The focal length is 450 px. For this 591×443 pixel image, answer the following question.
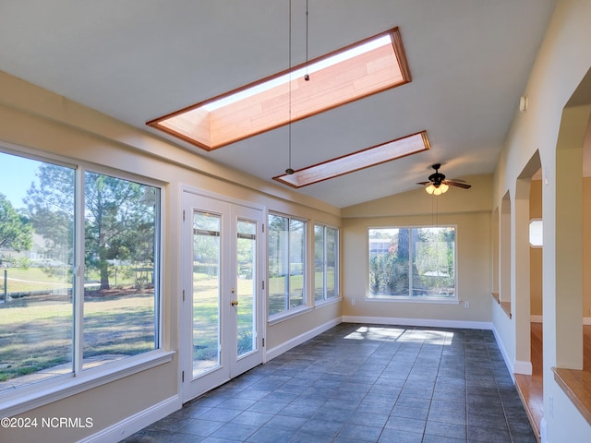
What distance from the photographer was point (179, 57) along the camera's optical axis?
2.73 m

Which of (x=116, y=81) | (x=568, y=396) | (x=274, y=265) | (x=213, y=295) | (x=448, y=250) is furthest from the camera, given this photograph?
(x=448, y=250)

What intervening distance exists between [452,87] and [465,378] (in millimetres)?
3217

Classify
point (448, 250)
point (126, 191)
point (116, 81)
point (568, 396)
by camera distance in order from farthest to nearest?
1. point (448, 250)
2. point (126, 191)
3. point (116, 81)
4. point (568, 396)

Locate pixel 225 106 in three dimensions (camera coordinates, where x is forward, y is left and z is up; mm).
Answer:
(4250, 661, 1090)

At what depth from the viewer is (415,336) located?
7.59 meters

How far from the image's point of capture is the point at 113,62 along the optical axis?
2631mm

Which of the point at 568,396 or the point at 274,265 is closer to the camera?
the point at 568,396

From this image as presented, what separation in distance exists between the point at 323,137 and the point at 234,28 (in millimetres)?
2215

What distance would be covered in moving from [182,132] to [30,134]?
1369 mm

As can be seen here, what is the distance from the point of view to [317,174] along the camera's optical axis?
254 inches

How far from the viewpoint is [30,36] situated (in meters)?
2.27

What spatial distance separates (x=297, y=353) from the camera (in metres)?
6.25

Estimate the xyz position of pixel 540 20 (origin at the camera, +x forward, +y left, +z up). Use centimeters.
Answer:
(290, -159, 130)

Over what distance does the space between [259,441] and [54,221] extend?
2.14m

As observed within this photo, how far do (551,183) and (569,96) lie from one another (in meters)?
0.67

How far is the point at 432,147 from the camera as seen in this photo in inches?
229

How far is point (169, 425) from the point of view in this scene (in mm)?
3625

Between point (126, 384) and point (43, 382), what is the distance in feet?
2.36

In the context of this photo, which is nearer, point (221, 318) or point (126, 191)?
point (126, 191)

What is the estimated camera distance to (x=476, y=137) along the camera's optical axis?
5.66 meters

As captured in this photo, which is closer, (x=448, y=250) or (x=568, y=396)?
(x=568, y=396)

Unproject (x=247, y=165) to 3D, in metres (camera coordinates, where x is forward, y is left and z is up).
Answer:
(5.00, 0.53, 0.62)
